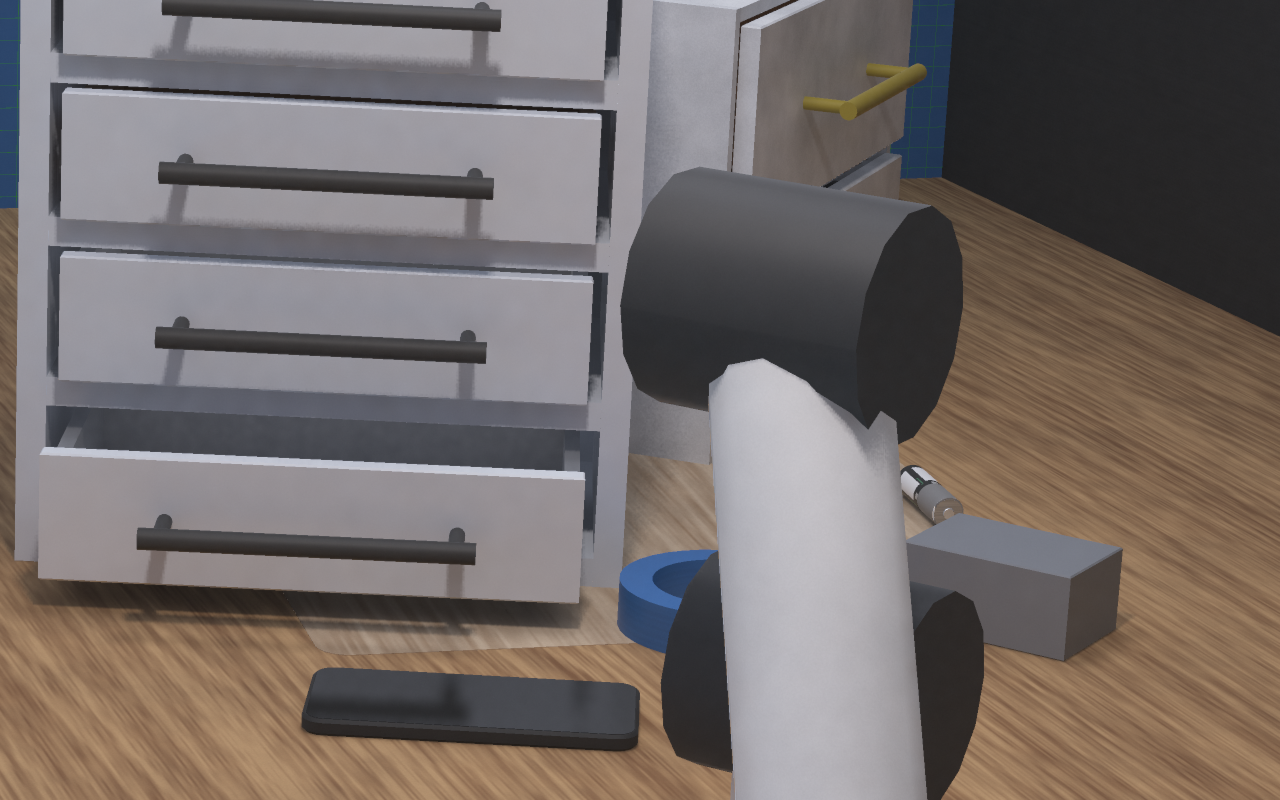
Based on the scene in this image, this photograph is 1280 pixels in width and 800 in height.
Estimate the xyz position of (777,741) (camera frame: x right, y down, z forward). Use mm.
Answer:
(49, 121, 1359)

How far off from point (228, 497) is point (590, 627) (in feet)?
0.636

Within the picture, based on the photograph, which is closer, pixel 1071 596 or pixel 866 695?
pixel 866 695

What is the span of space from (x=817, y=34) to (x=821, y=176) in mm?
96

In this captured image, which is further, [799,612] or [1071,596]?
[1071,596]

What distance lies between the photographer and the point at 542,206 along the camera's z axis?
1.932 meters

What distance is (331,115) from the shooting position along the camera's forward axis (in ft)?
6.294

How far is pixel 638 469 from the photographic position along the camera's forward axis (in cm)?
221.3

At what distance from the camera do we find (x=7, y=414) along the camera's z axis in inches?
88.81

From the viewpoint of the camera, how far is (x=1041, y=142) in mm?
2910

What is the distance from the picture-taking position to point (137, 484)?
6.222 feet

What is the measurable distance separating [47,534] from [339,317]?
18.4 centimetres

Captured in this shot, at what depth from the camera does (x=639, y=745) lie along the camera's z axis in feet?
5.819

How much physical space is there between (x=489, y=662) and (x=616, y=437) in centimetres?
16.1

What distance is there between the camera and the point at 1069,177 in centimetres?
287.2

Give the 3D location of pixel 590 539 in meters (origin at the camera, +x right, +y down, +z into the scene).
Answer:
(-0.026, 0.074, 2.026)

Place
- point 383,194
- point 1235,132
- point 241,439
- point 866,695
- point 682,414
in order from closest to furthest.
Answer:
point 866,695, point 383,194, point 241,439, point 682,414, point 1235,132
